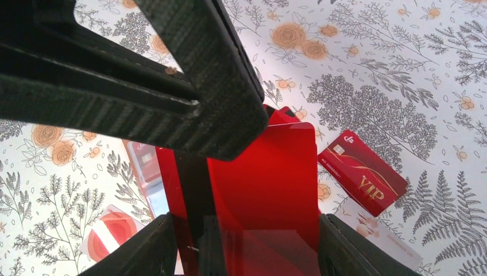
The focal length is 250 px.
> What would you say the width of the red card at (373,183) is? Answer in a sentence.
The estimated width of the red card at (373,183) is 5.4 centimetres.
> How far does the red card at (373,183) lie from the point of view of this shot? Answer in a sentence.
The depth of the red card at (373,183) is 26.2 centimetres.
